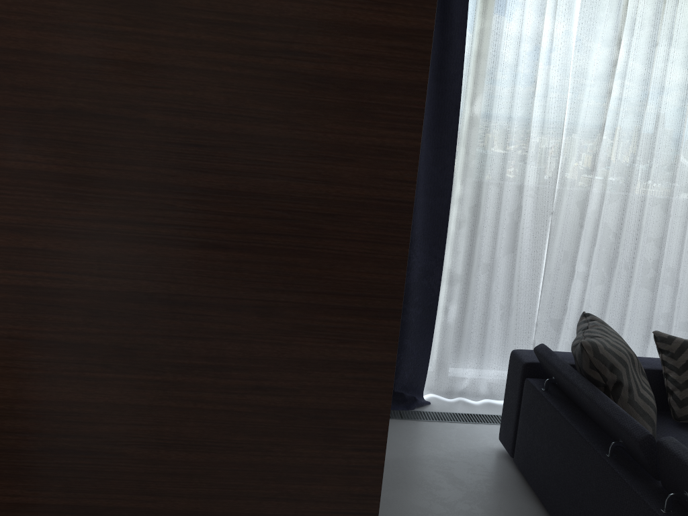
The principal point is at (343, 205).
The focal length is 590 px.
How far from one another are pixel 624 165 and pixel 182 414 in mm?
2775

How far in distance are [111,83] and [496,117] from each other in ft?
7.65

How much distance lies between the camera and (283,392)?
1.51 metres

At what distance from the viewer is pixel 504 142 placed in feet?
10.6

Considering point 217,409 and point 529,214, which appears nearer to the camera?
point 217,409

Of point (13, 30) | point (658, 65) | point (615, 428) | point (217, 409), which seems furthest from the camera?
point (658, 65)

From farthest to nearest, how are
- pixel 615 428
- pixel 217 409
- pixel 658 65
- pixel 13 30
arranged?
pixel 658 65, pixel 615 428, pixel 217 409, pixel 13 30

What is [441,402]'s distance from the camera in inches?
132

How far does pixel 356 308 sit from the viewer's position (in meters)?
1.50

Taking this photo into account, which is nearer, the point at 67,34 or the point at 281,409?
the point at 67,34

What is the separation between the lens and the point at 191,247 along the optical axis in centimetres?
144

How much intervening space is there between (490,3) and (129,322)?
2528 mm

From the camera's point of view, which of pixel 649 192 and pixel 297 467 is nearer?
pixel 297 467

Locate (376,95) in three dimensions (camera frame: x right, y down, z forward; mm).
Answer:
(79, -267, 1440)

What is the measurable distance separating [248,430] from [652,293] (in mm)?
2745

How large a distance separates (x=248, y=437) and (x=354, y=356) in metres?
0.34

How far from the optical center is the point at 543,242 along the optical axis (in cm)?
332

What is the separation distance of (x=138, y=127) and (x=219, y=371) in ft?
2.07

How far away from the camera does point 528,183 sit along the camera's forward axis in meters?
3.30

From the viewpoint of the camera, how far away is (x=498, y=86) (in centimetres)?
323

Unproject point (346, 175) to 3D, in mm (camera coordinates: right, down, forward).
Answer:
(6, -74, 1458)

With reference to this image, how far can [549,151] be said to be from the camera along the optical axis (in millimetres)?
3270

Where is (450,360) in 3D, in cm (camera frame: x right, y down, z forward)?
(60, 88, 336)
